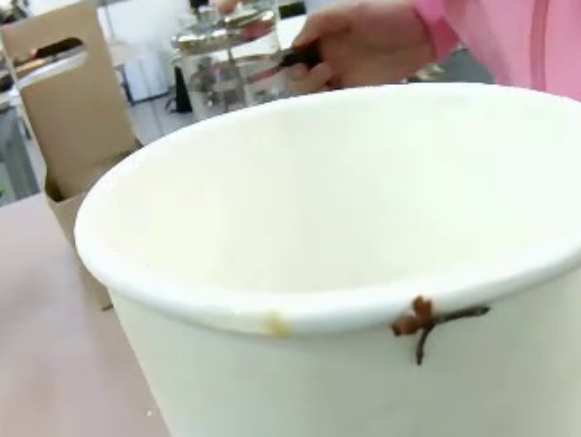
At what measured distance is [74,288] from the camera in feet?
1.755

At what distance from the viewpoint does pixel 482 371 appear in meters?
0.068

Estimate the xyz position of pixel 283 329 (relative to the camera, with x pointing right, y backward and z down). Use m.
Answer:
(-0.001, -0.064, 0.011)

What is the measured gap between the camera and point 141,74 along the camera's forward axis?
585.3 centimetres

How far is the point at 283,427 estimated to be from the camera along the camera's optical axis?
7.3 centimetres

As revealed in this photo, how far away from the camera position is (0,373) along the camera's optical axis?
432 mm

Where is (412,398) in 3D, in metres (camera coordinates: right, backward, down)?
(0.013, -0.068, 0.019)

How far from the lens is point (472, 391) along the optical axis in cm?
6.9

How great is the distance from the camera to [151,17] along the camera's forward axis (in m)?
5.945

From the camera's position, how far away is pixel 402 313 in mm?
62

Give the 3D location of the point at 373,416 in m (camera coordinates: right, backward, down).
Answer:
(0.009, -0.069, 0.022)

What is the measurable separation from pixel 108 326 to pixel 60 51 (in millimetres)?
229

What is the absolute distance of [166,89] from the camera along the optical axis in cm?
592.0
